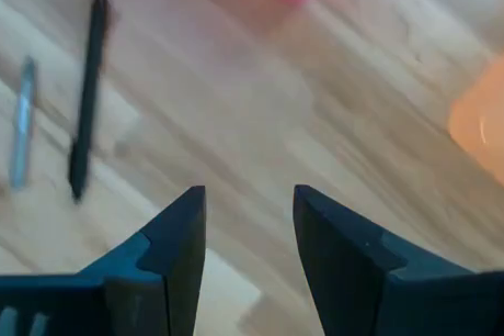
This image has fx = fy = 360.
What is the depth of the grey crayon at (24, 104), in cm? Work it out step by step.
True span ≈ 9.2 cm
Edges: (16, 188), (30, 57)
Span in the image = √((30 − 16)² + (188 − 57)²) = 132 px
Depth = focal length × true span / span in the image = 360 × 9.2 / 132 = 25.1 cm
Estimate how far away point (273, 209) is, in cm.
24.5
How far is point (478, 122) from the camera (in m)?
0.238
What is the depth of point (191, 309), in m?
0.082
